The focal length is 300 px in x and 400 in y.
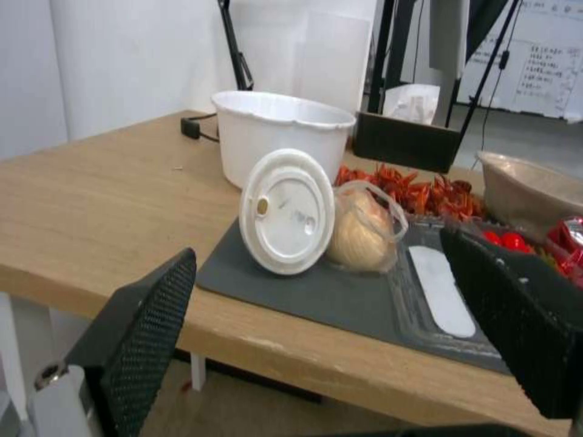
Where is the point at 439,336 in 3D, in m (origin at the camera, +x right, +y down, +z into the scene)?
(0.109, 0.063, 0.221)

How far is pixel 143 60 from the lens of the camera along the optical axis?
0.827m

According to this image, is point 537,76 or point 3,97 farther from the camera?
point 537,76

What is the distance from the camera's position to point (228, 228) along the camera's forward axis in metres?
0.337

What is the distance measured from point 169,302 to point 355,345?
160 millimetres

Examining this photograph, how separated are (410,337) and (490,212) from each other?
1.111 ft

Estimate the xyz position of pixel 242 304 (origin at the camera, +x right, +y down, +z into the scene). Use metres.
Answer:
(-0.041, 0.049, 0.240)

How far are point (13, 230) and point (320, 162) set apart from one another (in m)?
0.329

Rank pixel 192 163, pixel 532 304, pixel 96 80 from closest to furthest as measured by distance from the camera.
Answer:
pixel 532 304 < pixel 192 163 < pixel 96 80

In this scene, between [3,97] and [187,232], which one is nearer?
[187,232]

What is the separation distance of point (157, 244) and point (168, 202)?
85 mm

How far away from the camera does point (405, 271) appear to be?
0.306 meters

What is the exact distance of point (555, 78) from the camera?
7.298 feet

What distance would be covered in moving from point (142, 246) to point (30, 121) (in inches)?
30.47

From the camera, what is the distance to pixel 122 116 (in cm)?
88.5

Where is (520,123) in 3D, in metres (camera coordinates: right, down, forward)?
(1.963, -0.663, 2.557)

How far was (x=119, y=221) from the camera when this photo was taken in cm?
31.5

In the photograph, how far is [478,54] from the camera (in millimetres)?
2225

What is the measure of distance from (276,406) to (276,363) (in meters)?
0.922

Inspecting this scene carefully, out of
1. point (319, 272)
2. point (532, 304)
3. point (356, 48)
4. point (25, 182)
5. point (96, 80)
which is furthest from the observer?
point (96, 80)

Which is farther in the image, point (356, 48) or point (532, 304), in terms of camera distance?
point (356, 48)

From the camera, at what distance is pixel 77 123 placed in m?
0.915

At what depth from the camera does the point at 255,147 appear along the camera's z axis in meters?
0.378
